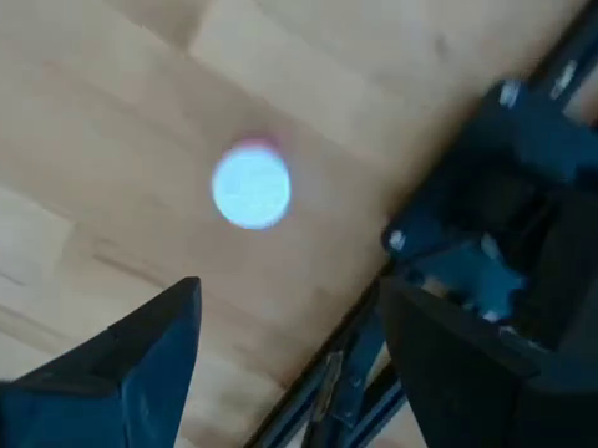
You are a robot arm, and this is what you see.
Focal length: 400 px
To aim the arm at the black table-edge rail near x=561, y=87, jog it 16.1 cm right and 4.9 cm up.
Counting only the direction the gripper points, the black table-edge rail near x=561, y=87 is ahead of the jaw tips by 14.1 cm.
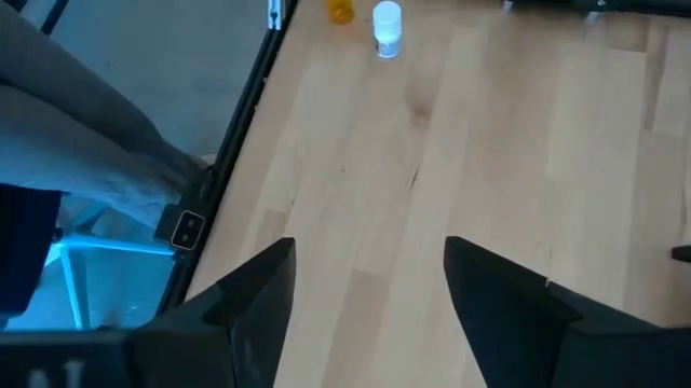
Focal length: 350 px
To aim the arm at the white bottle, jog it 4.0 cm right and 9.5 cm up.
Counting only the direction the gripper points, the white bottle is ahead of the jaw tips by 37.3 cm.
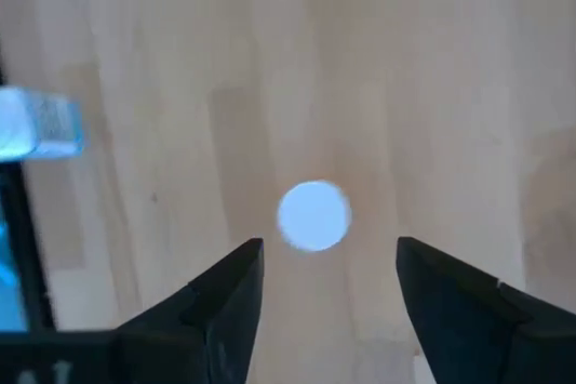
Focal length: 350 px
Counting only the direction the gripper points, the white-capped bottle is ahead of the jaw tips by 9.1 cm.
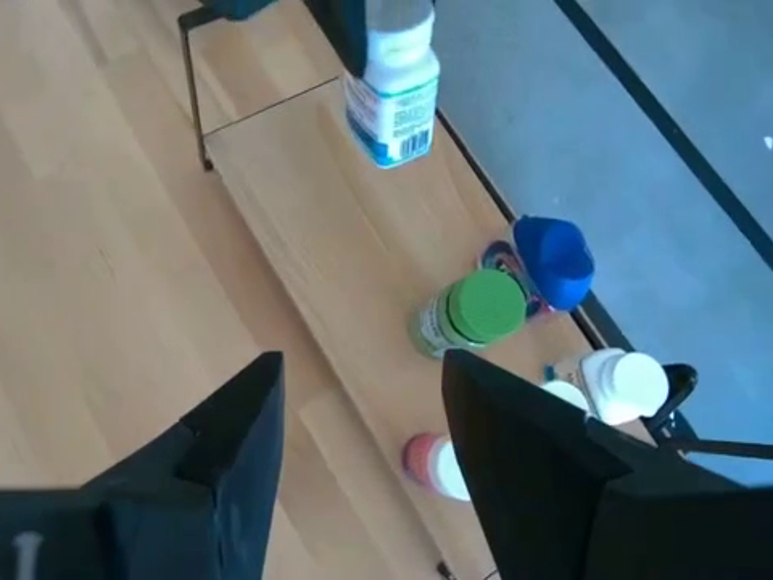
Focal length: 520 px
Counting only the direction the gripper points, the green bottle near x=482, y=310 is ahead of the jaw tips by 20.6 cm.
